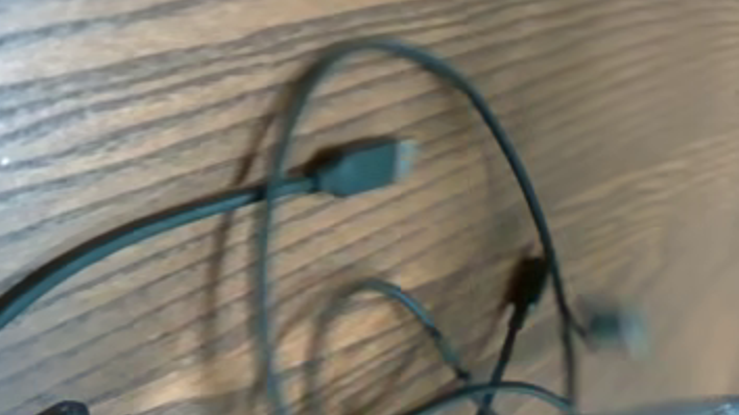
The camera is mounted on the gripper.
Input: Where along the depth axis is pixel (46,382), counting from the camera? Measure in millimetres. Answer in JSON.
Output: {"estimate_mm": 139}
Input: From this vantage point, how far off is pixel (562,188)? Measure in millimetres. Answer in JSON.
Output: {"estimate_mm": 315}
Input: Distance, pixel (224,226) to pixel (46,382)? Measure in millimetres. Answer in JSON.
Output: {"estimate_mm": 52}
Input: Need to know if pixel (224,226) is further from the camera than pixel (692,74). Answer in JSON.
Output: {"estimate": false}
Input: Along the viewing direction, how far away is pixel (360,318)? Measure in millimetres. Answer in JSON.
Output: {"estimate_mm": 211}
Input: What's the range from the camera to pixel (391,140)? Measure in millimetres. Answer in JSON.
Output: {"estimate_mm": 206}
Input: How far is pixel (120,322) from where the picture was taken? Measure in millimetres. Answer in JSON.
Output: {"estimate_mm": 150}
